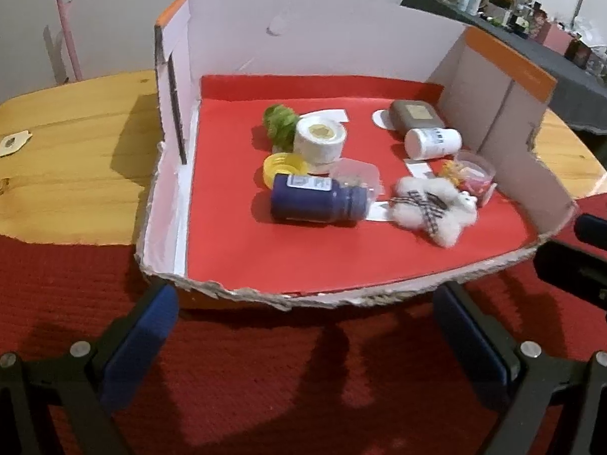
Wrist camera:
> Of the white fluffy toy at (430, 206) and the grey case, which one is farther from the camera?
the grey case
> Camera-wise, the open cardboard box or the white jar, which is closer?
the white jar
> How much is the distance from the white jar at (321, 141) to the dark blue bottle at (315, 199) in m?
roughly 0.050 meters
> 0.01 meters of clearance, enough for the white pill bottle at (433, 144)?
no
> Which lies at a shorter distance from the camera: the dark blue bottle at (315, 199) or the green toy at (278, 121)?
the dark blue bottle
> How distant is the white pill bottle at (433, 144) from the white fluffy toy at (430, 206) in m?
roughly 0.072 meters
